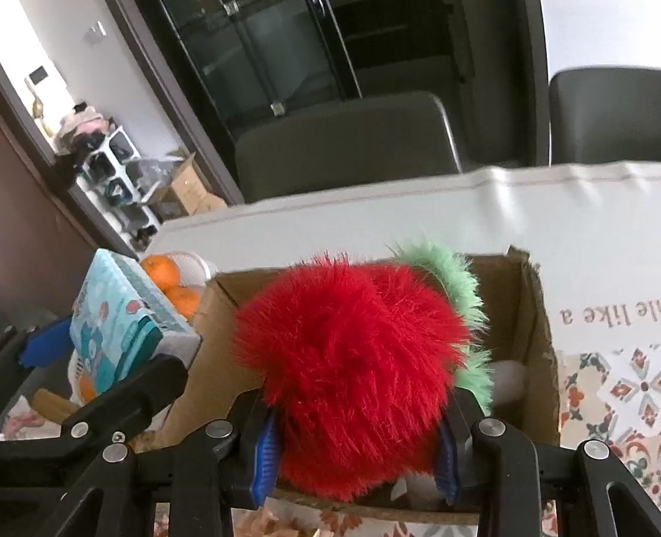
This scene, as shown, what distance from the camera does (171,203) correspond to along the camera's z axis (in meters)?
1.612

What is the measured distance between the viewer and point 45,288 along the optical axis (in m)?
1.465

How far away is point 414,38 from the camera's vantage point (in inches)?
98.33

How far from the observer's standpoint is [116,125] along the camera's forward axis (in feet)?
4.810

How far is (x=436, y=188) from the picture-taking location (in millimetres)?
489

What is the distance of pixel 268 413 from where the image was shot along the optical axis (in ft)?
0.282

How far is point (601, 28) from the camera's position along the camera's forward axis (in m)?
0.751

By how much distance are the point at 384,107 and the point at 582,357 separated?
417 mm

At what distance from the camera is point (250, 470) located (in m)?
0.069

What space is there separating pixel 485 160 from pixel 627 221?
4.396 feet

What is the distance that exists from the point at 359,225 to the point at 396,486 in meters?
0.353

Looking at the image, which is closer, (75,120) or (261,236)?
(261,236)

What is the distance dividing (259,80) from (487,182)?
123.9cm

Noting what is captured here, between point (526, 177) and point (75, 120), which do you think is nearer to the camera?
point (526, 177)

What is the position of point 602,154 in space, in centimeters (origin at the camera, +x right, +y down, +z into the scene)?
(43.2, -18.4, 43.6)

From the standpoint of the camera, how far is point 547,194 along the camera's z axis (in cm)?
40.8

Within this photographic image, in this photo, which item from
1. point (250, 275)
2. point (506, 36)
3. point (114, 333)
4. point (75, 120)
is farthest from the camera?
point (75, 120)

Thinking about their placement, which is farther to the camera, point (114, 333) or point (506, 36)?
point (506, 36)

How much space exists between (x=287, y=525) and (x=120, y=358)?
0.236 m

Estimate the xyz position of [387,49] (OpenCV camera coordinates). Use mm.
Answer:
(458, -1858, 2626)

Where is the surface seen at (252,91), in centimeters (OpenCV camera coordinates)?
(-34.4, -76.1, 140.3)

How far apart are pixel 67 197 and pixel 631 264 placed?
2.131 metres

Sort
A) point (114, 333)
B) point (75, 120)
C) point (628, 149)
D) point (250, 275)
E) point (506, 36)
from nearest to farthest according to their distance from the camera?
point (114, 333) → point (250, 275) → point (628, 149) → point (506, 36) → point (75, 120)
